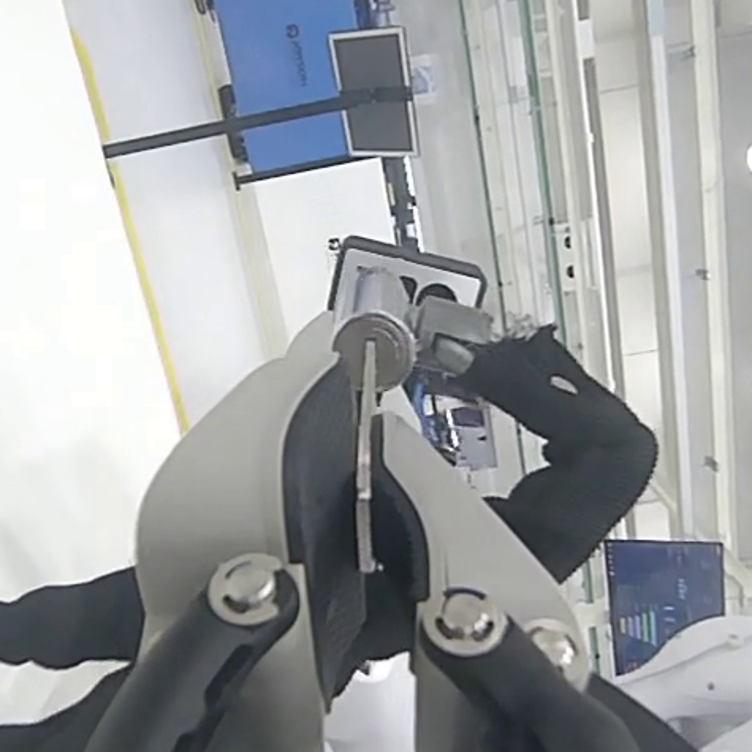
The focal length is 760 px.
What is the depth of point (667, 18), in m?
4.939
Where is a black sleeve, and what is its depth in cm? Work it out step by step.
Location: (597, 470)
Endpoints: (473, 362), (617, 522)
Apparent size = √((617 - 473)² + (522 - 362)²) = 215 px
Real size ≈ 5.0 cm
Depth = focal length · real size / apparent size = 760 · 5.0 / 215 = 17.7 cm
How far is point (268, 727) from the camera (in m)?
0.093
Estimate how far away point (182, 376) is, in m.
3.570
